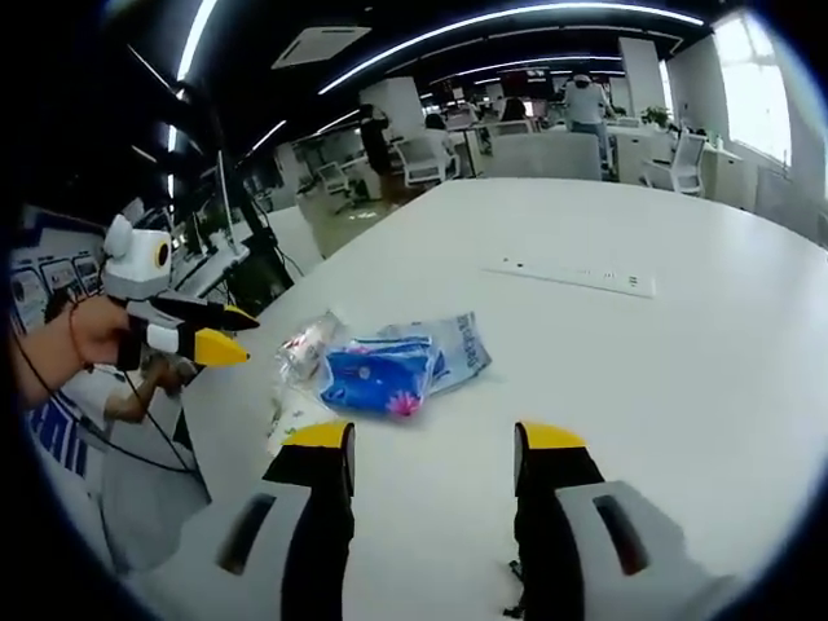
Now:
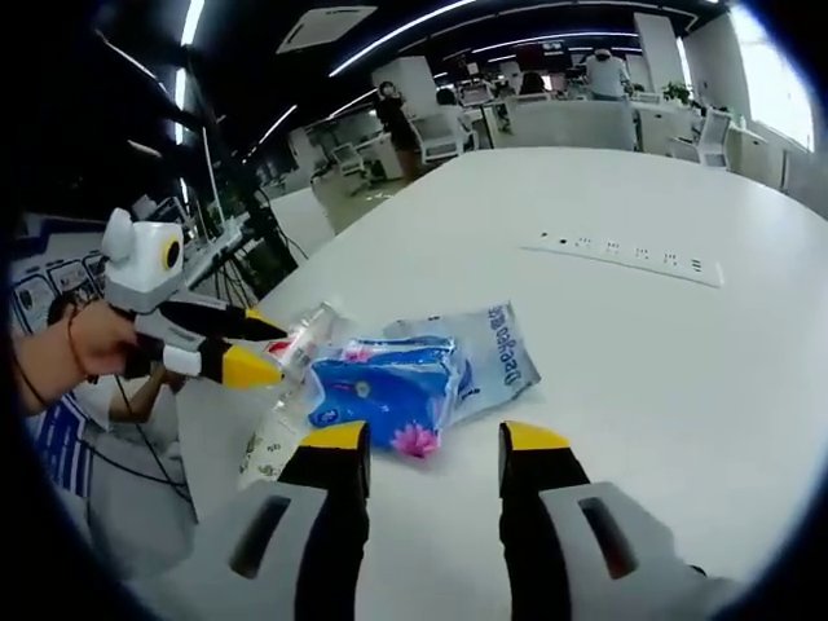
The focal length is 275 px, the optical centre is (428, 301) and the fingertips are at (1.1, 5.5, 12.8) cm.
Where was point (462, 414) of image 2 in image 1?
[437, 388]
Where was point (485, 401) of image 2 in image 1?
[454, 379]
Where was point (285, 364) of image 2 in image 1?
[300, 357]
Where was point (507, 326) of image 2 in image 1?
[470, 328]
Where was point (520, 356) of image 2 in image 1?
[478, 347]
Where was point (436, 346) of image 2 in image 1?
[418, 342]
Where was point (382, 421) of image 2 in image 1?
[378, 393]
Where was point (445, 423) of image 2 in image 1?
[425, 392]
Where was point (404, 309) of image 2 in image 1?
[393, 316]
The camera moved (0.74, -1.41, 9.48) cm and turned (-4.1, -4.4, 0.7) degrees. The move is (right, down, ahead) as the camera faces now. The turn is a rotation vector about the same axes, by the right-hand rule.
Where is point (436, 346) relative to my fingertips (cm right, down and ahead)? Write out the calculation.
Match in image 1: (418, 342)
Lens distortion: small
Without the rotation = (418, 342) rotated by (4.1, 4.4, -0.7) degrees = (440, 322)
Parallax in y = 322 - 346 = -24 px
Pixels from centre = 322 - 301 = 21 px
Depth = (focal length * move down - pixels from centre * move ahead) / parallax = (275 * (-1.41) - 21 * 9.48) / (-24) = (-387.75 - 199.08) / (-24) = -586.83 / (-24) = 24.5 cm
Right of the camera = (x - centre x) * depth / focal length = (436 - 428) * 24.5 / 275 = 0.7 cm
Down from the camera = (y - centre y) * depth / focal length = (346 - 301) * 24.5 / 275 = 4.0 cm
Offset = (right, down, depth) - fingertips = (0.7, 4.0, 24.5) - (1.1, 5.5, 12.8) = (-0.4, -1.5, 11.7) cm
Between the fingers? no
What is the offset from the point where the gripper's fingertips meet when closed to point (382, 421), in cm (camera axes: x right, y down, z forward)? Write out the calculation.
Match in image 1: (378, 393)
Lens distortion: small
Without the rotation = (378, 393) rotated by (4.1, 4.4, -0.7) degrees = (401, 371)
Parallax in y = 371 - 421 = -50 px
Pixels from centre = 371 - 301 = 70 px
Depth = (focal length * move down - pixels from centre * move ahead) / parallax = (275 * (-1.41) - 70 * 9.48) / (-50) = (-387.75 - 663.6) / (-50) = -1051.35 / (-50) = 21.0 cm
Right of the camera ~ -3.8 cm
Down from the camera ~ 10.0 cm
Offset = (right, down, depth) - fingertips = (-3.8, 10.0, 21.0) - (1.1, 5.5, 12.8) = (-4.9, 4.5, 8.2) cm
Between the fingers? no
